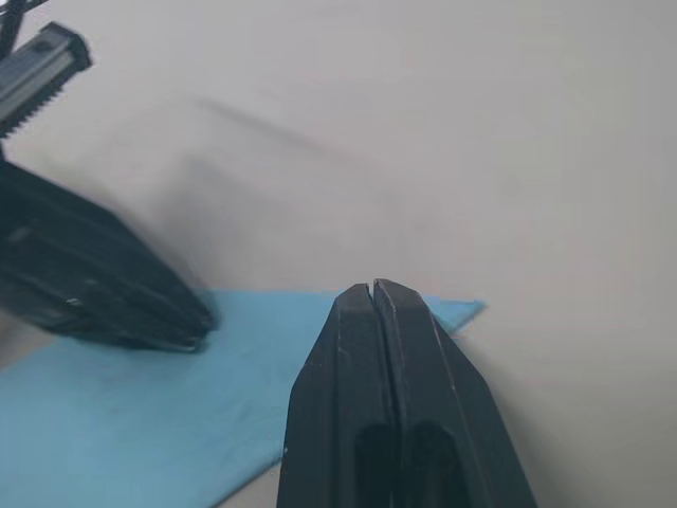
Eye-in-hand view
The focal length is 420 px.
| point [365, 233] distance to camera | 116 millimetres |
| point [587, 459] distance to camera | 75 millimetres |
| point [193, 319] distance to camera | 107 millimetres |
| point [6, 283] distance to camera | 96 millimetres |
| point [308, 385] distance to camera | 65 millimetres |
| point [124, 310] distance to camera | 100 millimetres |
